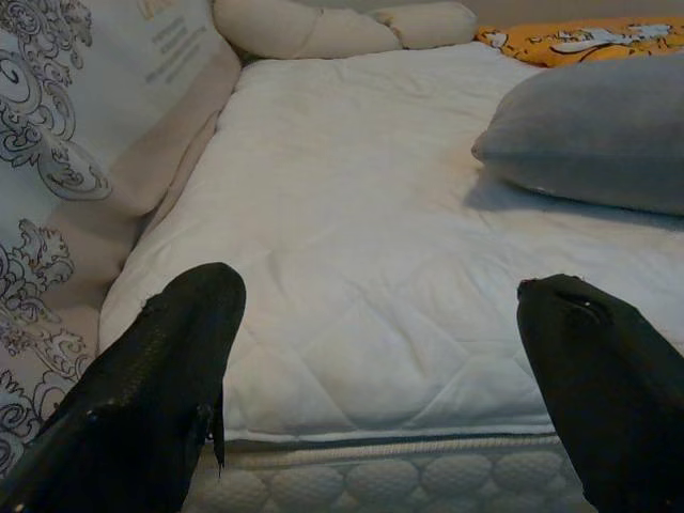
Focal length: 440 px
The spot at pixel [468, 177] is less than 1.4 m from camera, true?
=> Yes.
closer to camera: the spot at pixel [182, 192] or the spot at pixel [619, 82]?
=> The spot at pixel [619, 82].
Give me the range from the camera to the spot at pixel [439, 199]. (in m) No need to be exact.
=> 0.57 m.
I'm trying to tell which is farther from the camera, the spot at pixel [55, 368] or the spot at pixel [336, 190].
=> The spot at pixel [336, 190].
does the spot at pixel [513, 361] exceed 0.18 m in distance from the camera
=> Yes.
